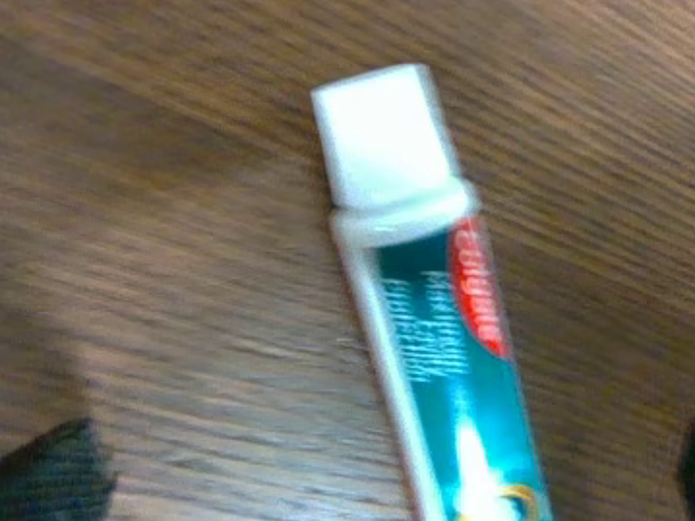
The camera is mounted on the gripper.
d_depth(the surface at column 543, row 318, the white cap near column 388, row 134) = 3 cm
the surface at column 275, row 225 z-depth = 11 cm
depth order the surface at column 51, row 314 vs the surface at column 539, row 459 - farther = The surface at column 539, row 459
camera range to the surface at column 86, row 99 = 10 cm
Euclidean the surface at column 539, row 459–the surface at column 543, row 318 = 3 cm
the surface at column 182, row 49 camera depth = 10 cm
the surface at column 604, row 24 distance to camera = 12 cm
